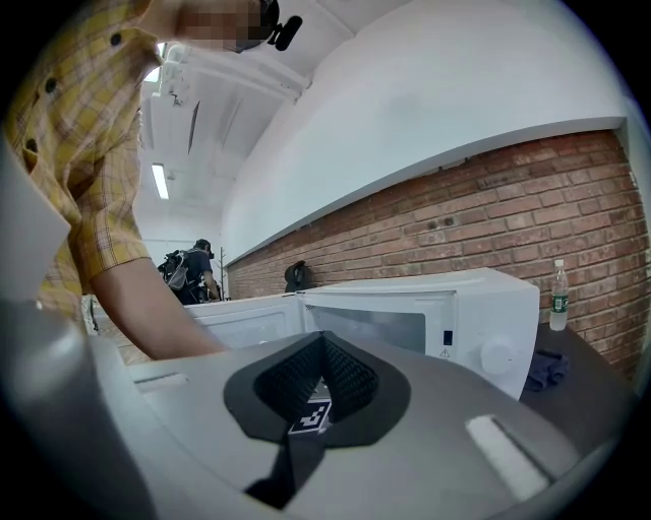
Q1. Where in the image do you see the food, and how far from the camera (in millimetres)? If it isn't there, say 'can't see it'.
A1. can't see it

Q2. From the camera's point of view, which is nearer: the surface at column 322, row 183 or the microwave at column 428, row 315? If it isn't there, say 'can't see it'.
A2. the microwave at column 428, row 315

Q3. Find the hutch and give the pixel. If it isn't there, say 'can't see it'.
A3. can't see it

